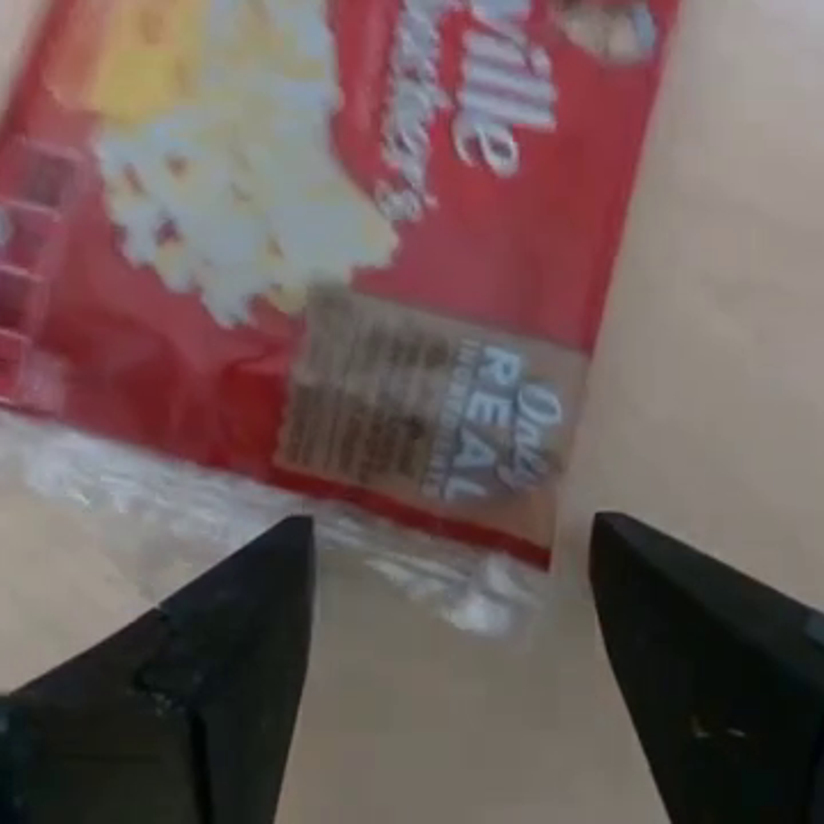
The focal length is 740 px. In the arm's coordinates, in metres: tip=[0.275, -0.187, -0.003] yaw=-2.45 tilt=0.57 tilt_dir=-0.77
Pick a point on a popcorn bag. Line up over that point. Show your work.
Popcorn bag: pixel (271, 278)
Where the gripper would land: (449, 540)
Offset right in the picture: about -0.025 m
Offset up in the picture: about 0.037 m
Picture right, in the arm's axes = (cos(yaw), sin(yaw)) = (cos(-2.45), sin(-2.45)) = (-0.770, -0.638)
Picture up, in the arm's axes = (-sin(yaw), cos(yaw)) = (0.638, -0.770)
Move = offset right * picture right + offset up * picture up = -0.025 * (-0.770, -0.638) + 0.037 * (0.638, -0.770) = (0.043, -0.013) m
New position = tip + move = (0.275, -0.187) + (0.043, -0.013) = (0.318, -0.200) m
Length of the move = sqrt(0.043^2 + (-0.013)^2) = 0.045 m
Lined up before moving (within 0.02 m)? 0.045 >= 0.02, so no
